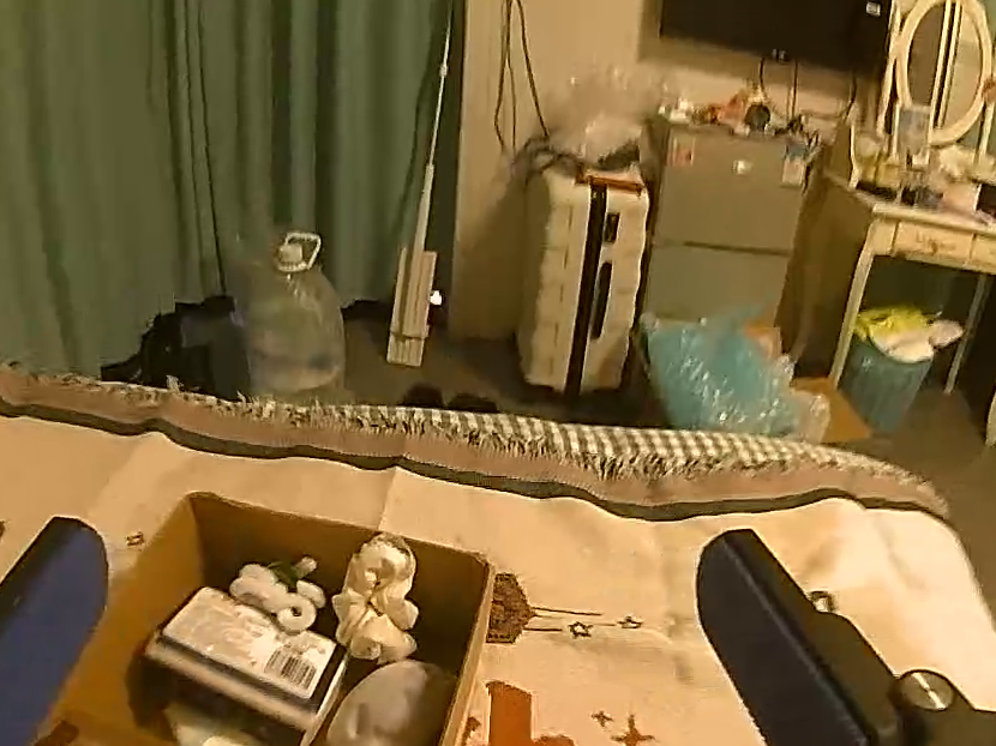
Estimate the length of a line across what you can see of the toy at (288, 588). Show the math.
Physical size ≈ 5.6 cm
Edge pixels: (251, 563), (320, 610)
Size in pixels = √((320 − 251)² + (610 − 563)²) = 83 px
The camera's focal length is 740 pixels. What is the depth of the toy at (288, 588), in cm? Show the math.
Depth = focal length × physical size ÷ size in pixels = 740 × 5.6 ÷ 83 = 49.9 cm
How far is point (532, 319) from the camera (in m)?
1.965
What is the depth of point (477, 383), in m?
2.111
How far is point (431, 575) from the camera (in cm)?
47.2
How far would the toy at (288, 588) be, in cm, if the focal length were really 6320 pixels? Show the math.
Depth = focal length × physical size ÷ size in pixels = 6320 × 5.6 ÷ 83 = 426.4 cm
